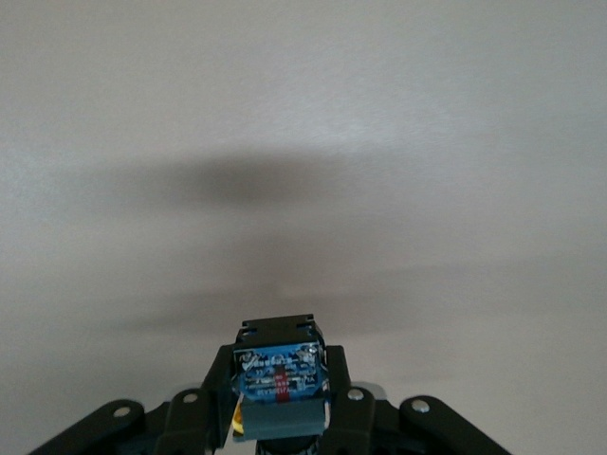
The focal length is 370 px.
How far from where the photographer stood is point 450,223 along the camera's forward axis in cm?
23.0

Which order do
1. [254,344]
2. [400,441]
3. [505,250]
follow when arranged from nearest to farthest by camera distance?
[400,441] < [254,344] < [505,250]

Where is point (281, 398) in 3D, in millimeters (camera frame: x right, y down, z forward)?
(-10, 70, 151)

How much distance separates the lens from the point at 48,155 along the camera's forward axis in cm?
22.1

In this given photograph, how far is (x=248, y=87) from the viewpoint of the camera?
0.21 metres

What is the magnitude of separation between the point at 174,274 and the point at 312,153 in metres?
0.12

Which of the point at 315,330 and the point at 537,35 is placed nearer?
the point at 315,330

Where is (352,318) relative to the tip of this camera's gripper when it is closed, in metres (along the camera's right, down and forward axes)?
(0.042, 0.000, 0.078)

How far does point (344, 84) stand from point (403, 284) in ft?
0.42

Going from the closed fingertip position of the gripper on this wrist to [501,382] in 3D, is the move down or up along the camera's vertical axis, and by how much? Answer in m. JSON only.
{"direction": "down", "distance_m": 0.046}

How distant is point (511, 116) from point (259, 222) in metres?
0.17

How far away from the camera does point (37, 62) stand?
0.21 metres

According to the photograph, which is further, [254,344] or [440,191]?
[440,191]

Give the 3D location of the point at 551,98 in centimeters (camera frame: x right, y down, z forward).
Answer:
(14.6, -7.8, 21.6)

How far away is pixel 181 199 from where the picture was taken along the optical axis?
0.23 m

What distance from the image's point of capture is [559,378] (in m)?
0.25

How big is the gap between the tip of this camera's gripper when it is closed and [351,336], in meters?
0.09

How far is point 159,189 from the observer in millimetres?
225

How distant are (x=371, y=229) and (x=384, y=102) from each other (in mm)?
77

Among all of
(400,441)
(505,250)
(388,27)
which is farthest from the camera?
(505,250)

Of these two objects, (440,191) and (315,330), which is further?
(440,191)

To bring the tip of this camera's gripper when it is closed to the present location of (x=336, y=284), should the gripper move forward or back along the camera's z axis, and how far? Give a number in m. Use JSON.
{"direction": "forward", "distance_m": 0.074}

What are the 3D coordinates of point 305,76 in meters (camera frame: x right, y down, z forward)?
(0.000, -0.089, 0.213)

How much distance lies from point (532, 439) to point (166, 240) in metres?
0.29

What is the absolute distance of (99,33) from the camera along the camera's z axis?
0.21 metres

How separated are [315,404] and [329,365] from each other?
2.5 cm

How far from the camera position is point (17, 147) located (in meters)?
0.22
